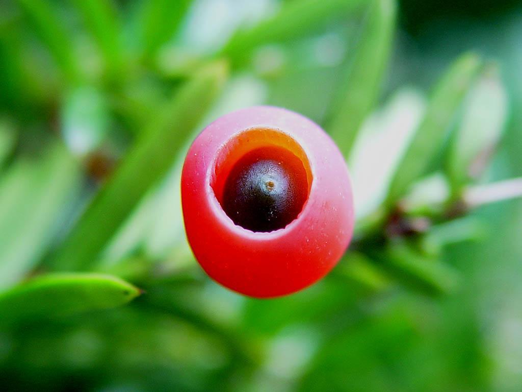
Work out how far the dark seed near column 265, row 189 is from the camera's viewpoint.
~43 mm
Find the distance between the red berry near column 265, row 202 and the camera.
~43 mm
